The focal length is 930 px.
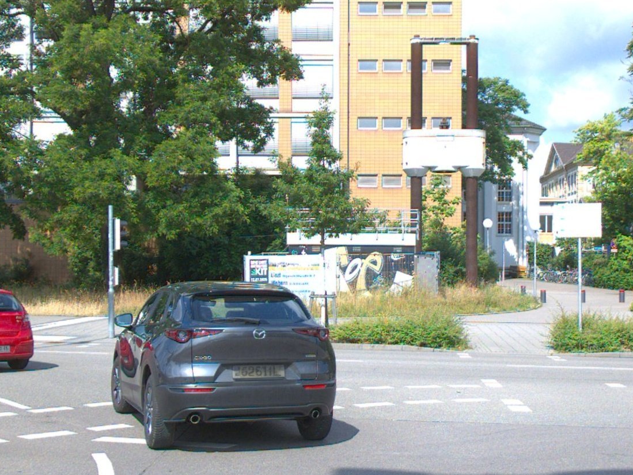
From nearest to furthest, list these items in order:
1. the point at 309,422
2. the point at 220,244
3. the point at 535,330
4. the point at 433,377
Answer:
1. the point at 309,422
2. the point at 433,377
3. the point at 535,330
4. the point at 220,244

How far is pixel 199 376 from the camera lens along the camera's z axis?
8.06 metres

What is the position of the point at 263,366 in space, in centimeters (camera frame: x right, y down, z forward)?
(-47, 109, 825)

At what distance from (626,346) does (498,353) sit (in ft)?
10.1

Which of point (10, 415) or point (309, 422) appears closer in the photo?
point (309, 422)

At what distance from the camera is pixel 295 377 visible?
8.50 meters

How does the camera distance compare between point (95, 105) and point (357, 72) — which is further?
point (357, 72)

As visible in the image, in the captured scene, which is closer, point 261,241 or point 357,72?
point 261,241

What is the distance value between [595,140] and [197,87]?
32.5m

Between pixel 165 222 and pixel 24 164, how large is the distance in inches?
211

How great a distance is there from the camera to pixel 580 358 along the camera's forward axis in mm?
19742

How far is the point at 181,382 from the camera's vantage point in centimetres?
812

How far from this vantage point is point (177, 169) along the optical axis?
35051 millimetres

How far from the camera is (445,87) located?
61336 mm

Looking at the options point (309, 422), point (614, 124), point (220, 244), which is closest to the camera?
point (309, 422)

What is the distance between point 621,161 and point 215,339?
52166mm

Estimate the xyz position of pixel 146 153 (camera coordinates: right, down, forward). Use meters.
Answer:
(-6.55, -3.10, 36.42)

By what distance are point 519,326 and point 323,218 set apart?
7306mm

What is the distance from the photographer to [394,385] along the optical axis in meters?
14.2

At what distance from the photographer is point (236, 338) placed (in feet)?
26.7

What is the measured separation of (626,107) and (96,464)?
49.4 m

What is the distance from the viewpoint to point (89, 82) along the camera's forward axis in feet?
111

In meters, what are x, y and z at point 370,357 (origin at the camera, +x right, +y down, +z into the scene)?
(1.17, 2.48, 20.11)
